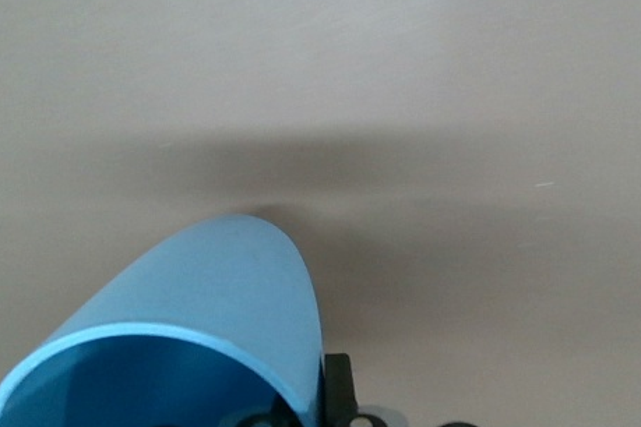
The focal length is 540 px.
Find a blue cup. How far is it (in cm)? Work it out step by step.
Location: (204, 334)
Opposite edges: (22, 360), (321, 363)
Size in the image = √((321 - 22)² + (363 - 360)²) = 299 px
True size ≈ 6.9 cm
Depth = focal length · true size / size in the image = 540 · 6.9 / 299 = 12.5 cm
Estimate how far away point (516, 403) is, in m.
0.31
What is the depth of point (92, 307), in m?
0.13
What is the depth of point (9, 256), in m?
0.27
